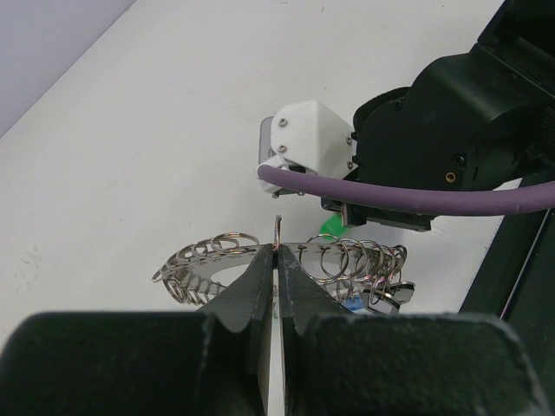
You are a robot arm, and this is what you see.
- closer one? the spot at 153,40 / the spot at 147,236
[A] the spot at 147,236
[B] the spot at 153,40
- [A] the spot at 147,236
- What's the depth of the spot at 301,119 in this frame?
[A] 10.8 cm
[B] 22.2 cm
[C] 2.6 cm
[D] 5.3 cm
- [B] 22.2 cm
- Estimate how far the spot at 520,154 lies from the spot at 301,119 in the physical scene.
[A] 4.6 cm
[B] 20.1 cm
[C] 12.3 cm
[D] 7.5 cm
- [C] 12.3 cm
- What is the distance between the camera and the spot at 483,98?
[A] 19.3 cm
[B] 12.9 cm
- [B] 12.9 cm
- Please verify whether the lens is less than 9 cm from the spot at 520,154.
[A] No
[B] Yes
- [A] No
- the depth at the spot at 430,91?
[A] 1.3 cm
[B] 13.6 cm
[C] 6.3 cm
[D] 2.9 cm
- [B] 13.6 cm
